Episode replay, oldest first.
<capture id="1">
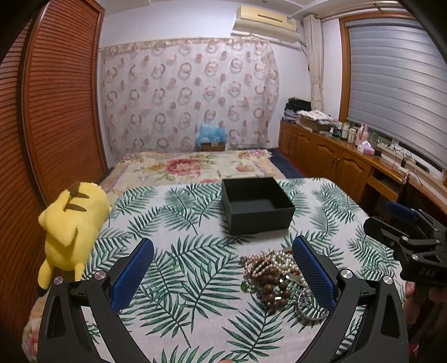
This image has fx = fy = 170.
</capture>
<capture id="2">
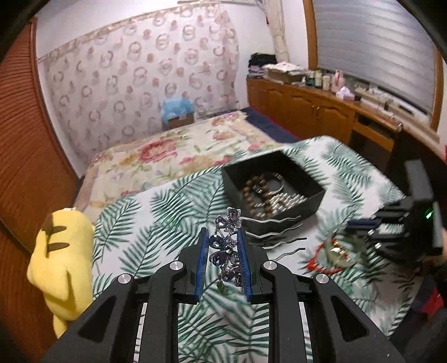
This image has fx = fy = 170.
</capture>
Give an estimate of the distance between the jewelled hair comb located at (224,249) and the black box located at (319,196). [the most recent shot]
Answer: About 0.18 m
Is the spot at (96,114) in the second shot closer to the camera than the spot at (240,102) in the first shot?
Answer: Yes
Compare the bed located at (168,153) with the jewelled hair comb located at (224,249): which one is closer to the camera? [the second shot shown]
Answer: The jewelled hair comb
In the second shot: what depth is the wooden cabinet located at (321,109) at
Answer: About 1.20 m
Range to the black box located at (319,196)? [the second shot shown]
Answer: About 0.23 m
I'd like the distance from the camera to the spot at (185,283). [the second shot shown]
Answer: About 0.07 m
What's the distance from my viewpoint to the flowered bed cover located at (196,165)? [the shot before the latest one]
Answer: About 1.30 m
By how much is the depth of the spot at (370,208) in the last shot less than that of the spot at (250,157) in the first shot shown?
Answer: 1.21 m
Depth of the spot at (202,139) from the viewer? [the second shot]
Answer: About 1.13 m
